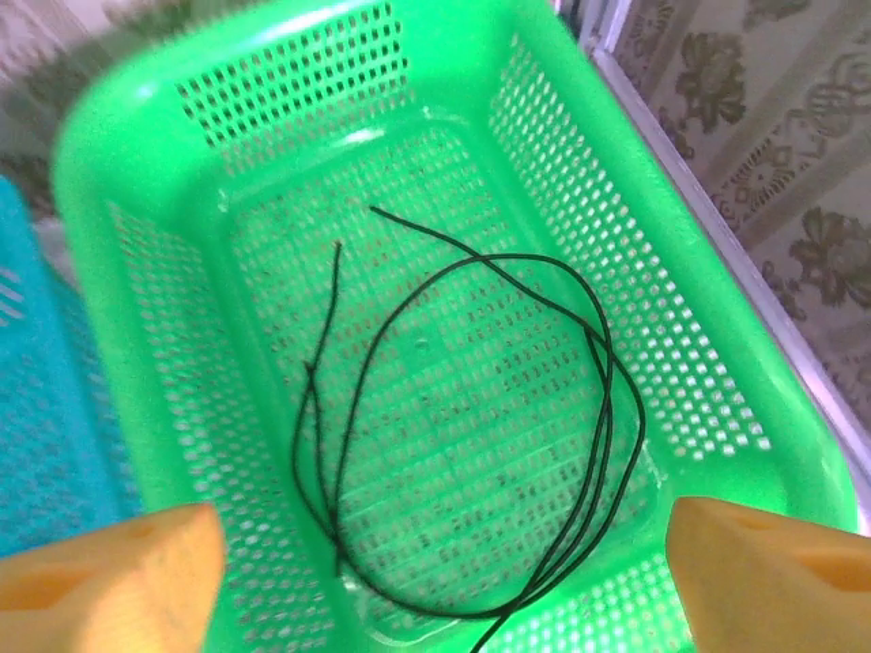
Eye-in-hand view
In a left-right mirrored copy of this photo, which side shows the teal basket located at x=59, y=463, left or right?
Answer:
right
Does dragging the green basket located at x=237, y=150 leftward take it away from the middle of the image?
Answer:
yes
